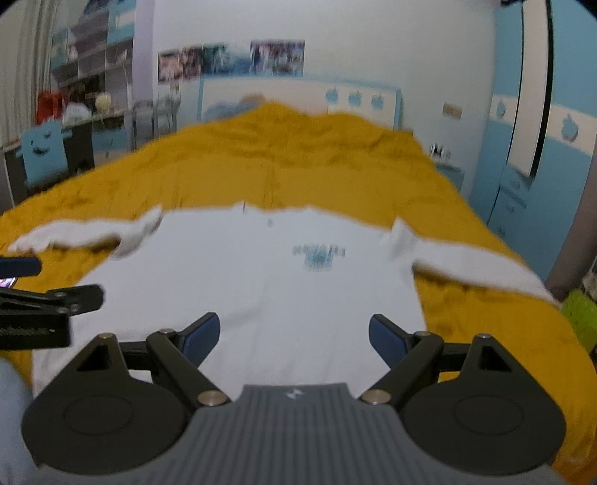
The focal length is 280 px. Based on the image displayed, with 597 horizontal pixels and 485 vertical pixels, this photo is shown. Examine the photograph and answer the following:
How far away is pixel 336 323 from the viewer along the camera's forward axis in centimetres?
33.9

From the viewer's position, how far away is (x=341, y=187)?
0.86m

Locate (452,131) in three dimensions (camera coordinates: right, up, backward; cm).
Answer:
(130.9, 100.2, -191.1)

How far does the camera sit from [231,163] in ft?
3.48

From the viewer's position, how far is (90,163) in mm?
2004

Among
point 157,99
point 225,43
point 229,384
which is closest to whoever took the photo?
point 229,384

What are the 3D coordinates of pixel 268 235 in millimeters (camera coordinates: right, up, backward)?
(-55, 30, -536)

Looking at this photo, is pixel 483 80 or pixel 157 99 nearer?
pixel 483 80

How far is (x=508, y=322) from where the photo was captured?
0.35 m

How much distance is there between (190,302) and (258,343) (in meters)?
0.11

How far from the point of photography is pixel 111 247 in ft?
1.44

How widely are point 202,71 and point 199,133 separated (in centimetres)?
103.2

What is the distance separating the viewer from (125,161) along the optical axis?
1.03 meters

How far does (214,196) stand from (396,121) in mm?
1741

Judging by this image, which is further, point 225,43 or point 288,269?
point 225,43

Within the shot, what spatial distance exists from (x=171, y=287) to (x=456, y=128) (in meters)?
2.41

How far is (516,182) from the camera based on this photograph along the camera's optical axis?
1446 mm

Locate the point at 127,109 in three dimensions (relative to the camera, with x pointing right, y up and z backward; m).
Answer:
(-1.341, 1.125, -1.696)

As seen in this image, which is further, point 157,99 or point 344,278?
point 157,99

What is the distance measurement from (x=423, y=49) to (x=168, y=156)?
201.1cm

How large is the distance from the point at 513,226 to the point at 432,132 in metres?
1.00

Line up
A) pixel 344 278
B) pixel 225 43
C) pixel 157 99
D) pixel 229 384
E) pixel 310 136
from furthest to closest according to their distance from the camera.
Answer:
pixel 157 99 > pixel 225 43 > pixel 310 136 > pixel 344 278 > pixel 229 384

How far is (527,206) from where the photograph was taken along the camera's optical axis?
1350 millimetres
